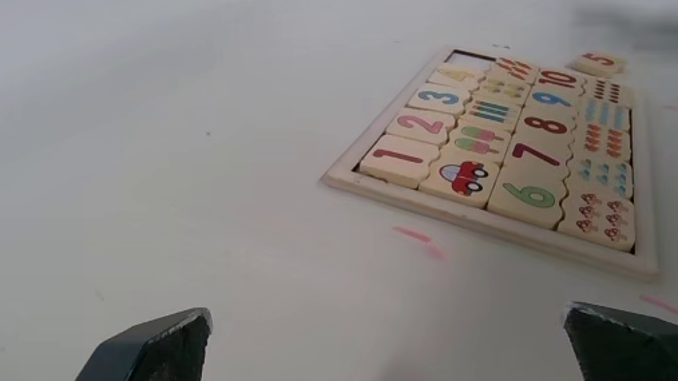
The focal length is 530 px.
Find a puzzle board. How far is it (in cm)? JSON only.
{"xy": [514, 149], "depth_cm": 24.6}
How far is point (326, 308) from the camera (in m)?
0.162
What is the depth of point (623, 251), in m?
0.196
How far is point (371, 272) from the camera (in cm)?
17.6
